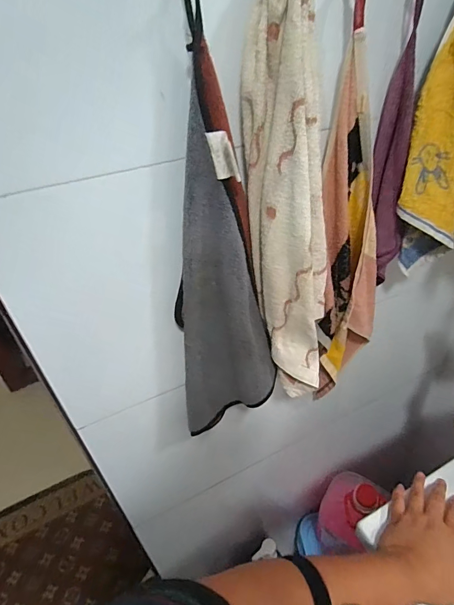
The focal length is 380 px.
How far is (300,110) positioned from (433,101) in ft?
0.68

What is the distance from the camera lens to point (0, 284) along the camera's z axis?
37.2 cm

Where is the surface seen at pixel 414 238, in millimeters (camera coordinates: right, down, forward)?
(264, -90, 514)

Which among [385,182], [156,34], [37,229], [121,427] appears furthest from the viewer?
[121,427]

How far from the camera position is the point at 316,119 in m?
0.34

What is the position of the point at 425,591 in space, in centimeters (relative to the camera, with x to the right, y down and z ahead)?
(21.5, 31.2, 38.3)

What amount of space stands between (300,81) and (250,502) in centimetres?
92.0

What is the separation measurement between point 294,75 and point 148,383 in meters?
0.40

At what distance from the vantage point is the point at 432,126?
43.2 cm

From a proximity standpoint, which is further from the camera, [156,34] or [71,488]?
[71,488]

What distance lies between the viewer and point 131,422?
0.54m

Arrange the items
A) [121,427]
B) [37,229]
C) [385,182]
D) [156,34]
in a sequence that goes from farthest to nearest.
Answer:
[121,427]
[385,182]
[37,229]
[156,34]

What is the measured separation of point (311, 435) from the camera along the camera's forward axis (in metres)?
0.85

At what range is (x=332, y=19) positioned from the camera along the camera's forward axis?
1.219 feet

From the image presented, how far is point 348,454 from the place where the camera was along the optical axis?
91.9 cm

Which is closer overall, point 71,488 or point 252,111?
point 252,111

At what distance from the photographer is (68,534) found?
1282 millimetres

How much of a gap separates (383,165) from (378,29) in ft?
0.47

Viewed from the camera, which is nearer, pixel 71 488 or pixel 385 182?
pixel 385 182

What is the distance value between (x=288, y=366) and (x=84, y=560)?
122.0 centimetres

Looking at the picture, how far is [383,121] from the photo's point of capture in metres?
0.45

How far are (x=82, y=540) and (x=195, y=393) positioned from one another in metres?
1.11

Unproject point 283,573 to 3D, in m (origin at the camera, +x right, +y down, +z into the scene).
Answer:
(0.052, 0.249, 0.334)
